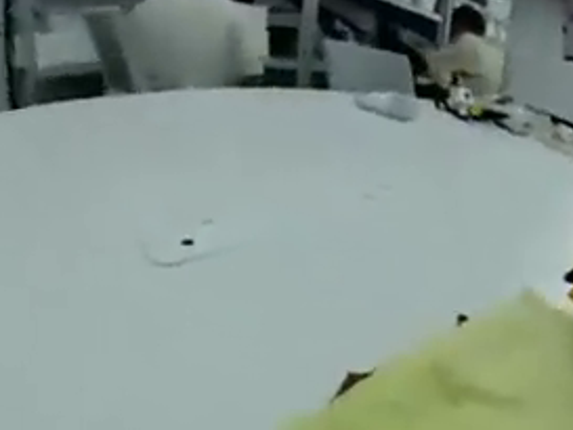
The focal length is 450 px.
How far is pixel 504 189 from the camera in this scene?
2.156 feet

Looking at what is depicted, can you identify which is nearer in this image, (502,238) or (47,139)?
(502,238)

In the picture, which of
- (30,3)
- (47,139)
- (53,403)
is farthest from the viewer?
(30,3)

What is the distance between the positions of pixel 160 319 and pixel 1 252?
5.68 inches

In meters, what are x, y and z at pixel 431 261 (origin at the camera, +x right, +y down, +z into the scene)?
(0.126, 0.034, 0.372)

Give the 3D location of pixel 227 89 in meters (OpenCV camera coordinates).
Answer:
(-0.121, -0.288, 0.982)

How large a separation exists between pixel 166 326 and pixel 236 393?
62mm

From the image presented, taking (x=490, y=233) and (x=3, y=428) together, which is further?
(x=490, y=233)

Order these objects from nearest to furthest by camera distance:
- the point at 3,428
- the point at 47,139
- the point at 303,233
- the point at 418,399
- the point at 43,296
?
the point at 3,428
the point at 418,399
the point at 43,296
the point at 303,233
the point at 47,139

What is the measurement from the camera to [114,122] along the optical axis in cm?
63.3

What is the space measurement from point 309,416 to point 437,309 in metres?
0.150

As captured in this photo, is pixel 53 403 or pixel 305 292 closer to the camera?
pixel 53 403

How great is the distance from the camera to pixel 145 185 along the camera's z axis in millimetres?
418

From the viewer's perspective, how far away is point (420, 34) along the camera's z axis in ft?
12.284

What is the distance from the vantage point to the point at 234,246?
13.14 inches

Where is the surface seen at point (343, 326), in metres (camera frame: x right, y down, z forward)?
(0.036, 0.067, 0.268)

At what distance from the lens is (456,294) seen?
33.1cm

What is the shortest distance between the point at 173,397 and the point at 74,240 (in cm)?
17.1

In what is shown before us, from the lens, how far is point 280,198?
0.432 m

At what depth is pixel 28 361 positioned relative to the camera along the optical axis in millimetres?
192

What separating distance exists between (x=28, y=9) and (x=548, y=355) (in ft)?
6.239

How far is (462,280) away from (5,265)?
14.04 inches

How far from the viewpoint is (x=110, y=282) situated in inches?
10.54
